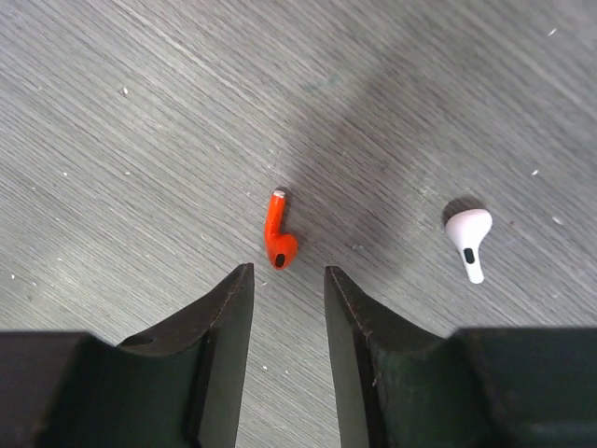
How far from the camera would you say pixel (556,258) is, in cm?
Somewhere near 14.4 cm.
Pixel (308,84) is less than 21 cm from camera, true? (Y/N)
Y
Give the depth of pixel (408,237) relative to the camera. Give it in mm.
About 152 mm.
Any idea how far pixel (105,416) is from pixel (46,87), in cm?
16.4 cm or so.
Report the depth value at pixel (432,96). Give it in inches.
It's roughly 5.1 in from the lens.
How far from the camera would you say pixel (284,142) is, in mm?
Roughly 146 mm.
